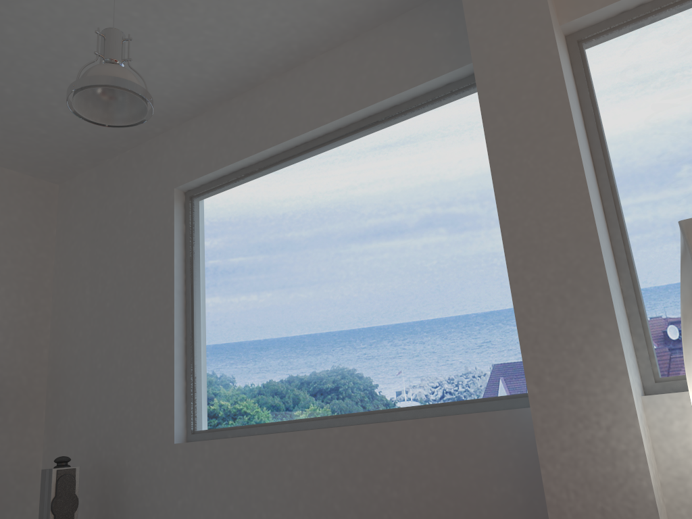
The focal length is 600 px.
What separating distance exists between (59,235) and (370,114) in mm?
3086

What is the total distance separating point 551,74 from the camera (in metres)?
2.73

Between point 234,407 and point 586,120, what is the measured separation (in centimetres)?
265

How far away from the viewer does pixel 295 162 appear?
156 inches

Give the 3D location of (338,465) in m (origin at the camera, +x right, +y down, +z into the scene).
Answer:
(-0.04, 1.09, 3.17)

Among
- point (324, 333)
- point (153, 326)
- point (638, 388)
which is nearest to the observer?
point (638, 388)

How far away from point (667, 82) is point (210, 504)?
3.35m

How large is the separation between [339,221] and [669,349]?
1.90 metres

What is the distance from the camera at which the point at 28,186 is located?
16.6ft

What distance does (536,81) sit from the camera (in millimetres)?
2768

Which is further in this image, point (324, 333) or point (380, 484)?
point (324, 333)

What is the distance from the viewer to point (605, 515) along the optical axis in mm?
2262

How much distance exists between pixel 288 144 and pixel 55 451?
116 inches

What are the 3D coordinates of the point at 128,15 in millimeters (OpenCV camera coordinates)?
(-1220, -1367, 3354)

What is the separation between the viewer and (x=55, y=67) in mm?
3737

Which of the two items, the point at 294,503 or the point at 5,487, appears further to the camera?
the point at 5,487

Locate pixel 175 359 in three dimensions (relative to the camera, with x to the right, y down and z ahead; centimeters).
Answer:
(-115, 68, 405)

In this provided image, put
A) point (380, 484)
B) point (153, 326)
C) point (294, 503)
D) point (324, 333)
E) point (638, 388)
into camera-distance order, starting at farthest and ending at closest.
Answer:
point (153, 326) > point (324, 333) > point (294, 503) > point (380, 484) > point (638, 388)

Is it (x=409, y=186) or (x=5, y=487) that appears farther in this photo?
(x=5, y=487)

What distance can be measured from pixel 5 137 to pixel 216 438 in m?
2.76

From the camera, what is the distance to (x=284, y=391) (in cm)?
363

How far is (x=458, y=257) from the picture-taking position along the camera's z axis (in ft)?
10.4

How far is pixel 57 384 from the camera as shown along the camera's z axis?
4.73m
